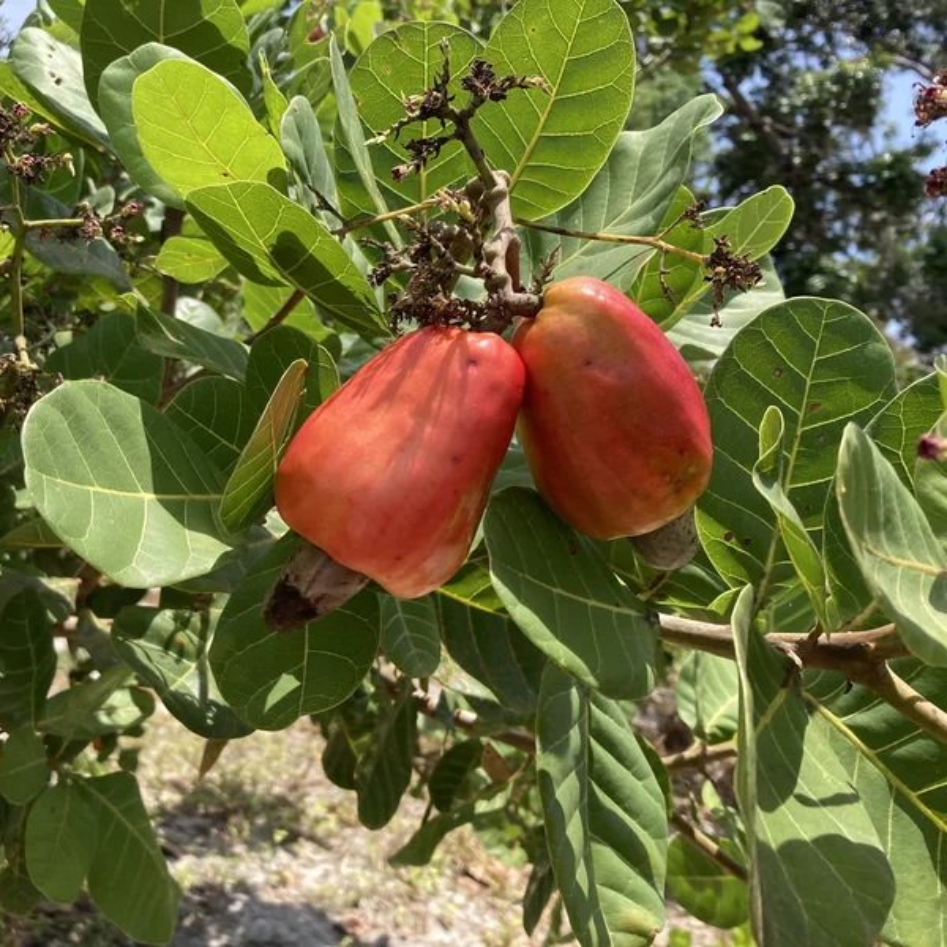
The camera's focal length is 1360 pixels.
length the red cashew apple @ (396, 469) please
[metres] Just the number.
Answer: 0.094
length the cashew fruit cluster please
[metres] Just the number.
Answer: 0.115
For a two-finger grasp, how wide is the red cashew apple @ (396, 469)? [metres] Just the number.
Answer: 0.052
Along the viewing direction, how far away is the red cashew apple @ (396, 469)? [metres] Just the number.
Answer: 0.351
Which object has the greater depth, the green leaf @ (815, 412) or the cashew fruit cluster?
Answer: green leaf
